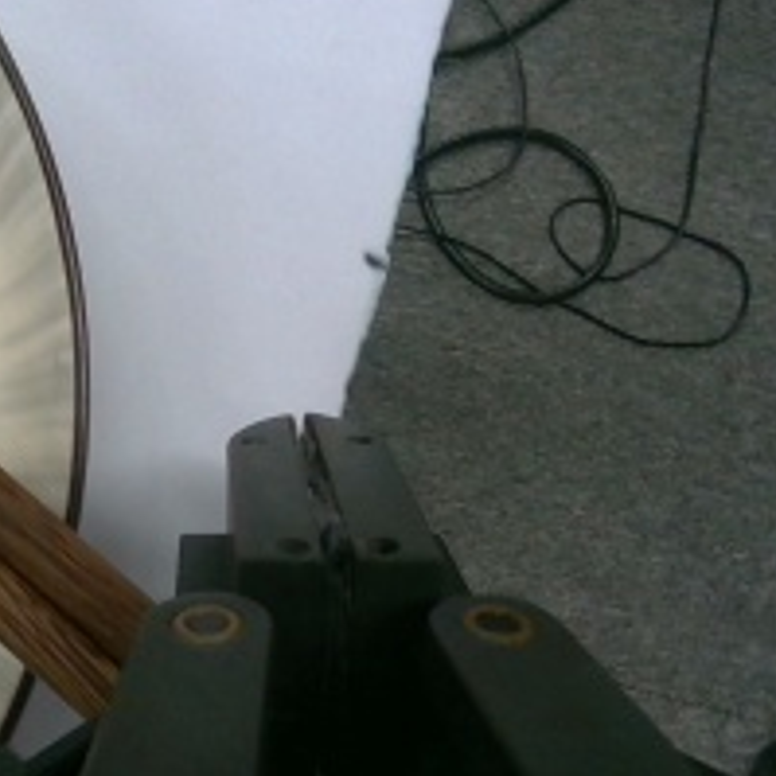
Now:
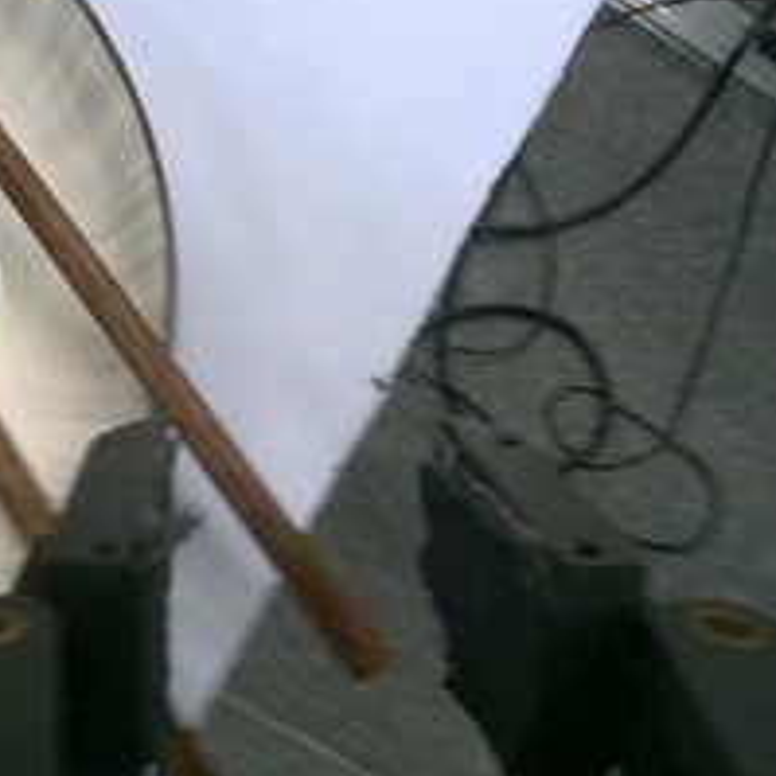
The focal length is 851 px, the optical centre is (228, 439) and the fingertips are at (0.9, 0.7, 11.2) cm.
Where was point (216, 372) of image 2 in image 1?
[175, 296]
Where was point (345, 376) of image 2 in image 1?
[337, 265]
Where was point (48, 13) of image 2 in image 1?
out of view
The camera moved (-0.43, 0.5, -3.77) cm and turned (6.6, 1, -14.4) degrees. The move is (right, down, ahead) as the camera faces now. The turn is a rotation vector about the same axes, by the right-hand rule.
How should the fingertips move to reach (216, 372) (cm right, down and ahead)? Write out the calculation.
Same point in image 1: (175, 296)
Lens distortion: small
Corrected for the turn = (175, 296) rotated by (-6.6, -1, 14.4) degrees = (186, 384)
Disparity in x = 186 - 216 = -30 px
Pixels from centre = 186 - 228 = -42 px
Depth = (focal length * move right - pixels from centre * move ahead) / disparity = (851 * (-0.43) - (-42) * (-3.77)) / (-30) = (-365.93 - 158.34) / (-30) = -524.27 / (-30) = 17.5 cm
Right of the camera = (x - centre x) * depth / focal length = (216 - 228) * 17.5 / 851 = -0.2 cm
Down from the camera = (y - centre y) * depth / focal length = (372 - 439) * 17.5 / 851 = -1.4 cm
From the fingertips = (right, down, depth) - fingertips = (-0.2, -1.4, 17.5) - (0.9, 0.7, 11.2) = (-1.1, -2.1, 6.3) cm
Between the fingers? no
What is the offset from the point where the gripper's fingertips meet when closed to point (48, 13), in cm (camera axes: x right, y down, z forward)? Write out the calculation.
Same point in image 1: out of view, so can't triangulate
Depth by eye ≈ 15.4 cm
Right of the camera = (x - centre x) * depth / focal length = (48 - 228) * 15.4 / 851 = -3.3 cm
Down from the camera = (y - centre y) * depth / focal length = (13 - 439) * 15.4 / 851 = -7.7 cm
From the fingertips = (right, down, depth) - fingertips = (-3.3, -7.7, 15.4) - (0.9, 0.7, 11.2) = (-4.2, -8.4, 4.2) cm
Between the fingers? no
